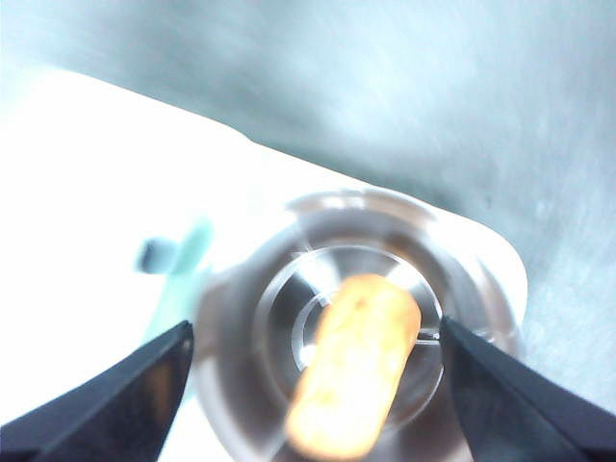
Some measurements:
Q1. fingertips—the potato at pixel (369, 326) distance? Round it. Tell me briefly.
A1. Straight-line range from the fingertips to the potato: 7 centimeters.

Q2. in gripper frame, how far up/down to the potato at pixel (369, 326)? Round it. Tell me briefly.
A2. The gripper should go 3 centimeters down.

